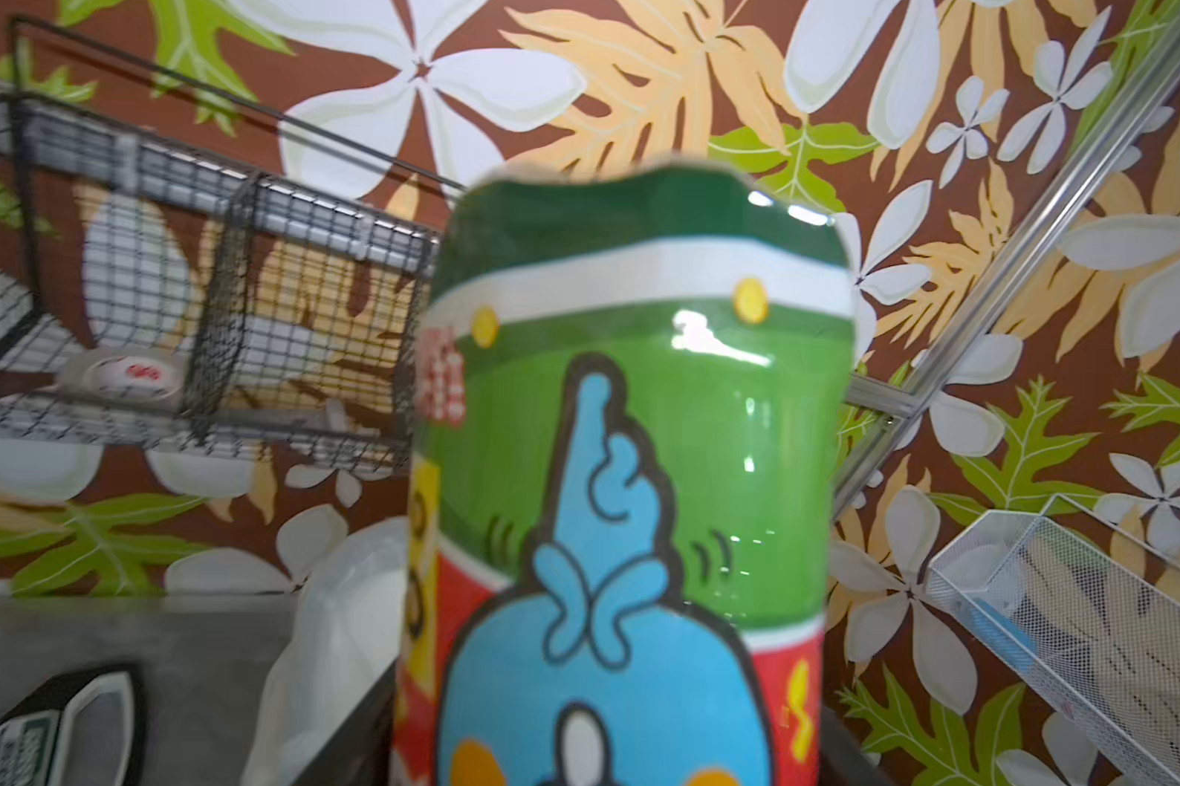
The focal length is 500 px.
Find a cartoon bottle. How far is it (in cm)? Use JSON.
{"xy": [639, 337], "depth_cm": 5.4}
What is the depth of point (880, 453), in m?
0.752
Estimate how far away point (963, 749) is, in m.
0.615
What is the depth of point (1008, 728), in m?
0.582
